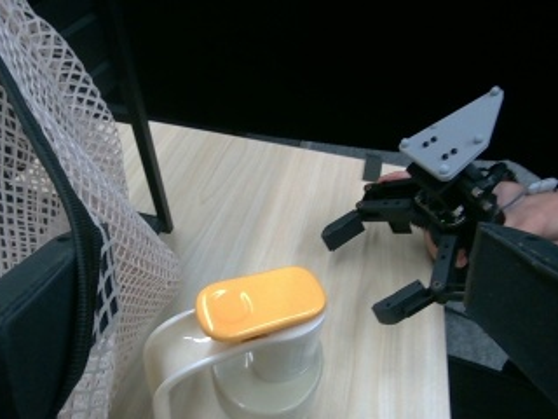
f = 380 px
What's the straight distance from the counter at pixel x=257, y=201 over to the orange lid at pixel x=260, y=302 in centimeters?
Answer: 28.6 centimeters
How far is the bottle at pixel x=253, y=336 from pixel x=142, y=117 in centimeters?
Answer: 20.7 centimeters
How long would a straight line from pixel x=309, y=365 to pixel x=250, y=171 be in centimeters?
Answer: 30.2 centimeters
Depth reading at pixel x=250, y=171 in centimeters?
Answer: 46.5 centimeters
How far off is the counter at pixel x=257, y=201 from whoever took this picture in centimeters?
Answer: 43.3 centimeters
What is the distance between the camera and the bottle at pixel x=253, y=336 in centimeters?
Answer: 15.2 centimeters
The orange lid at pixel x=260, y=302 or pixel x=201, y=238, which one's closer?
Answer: The orange lid at pixel x=260, y=302
